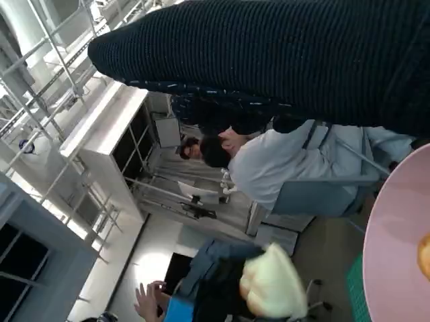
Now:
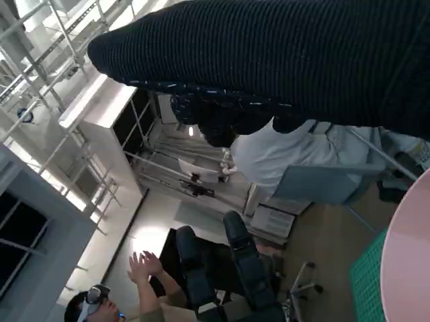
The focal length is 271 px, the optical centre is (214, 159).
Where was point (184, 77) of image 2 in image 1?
on the gripper
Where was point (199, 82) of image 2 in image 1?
on the gripper
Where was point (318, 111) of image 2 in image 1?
on the gripper
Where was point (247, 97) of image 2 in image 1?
on the gripper
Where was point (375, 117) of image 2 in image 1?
on the gripper
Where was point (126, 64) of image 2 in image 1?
on the gripper
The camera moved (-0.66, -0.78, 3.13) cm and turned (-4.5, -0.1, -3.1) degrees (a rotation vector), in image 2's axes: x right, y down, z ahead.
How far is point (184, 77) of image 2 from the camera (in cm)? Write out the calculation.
Same point in image 1: it moves with the camera, so can't triangulate
Estimated depth ≈ 7.7 cm
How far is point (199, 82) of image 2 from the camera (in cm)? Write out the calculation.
Same point in image 1: it moves with the camera, so can't triangulate
Estimated depth ≈ 7.7 cm
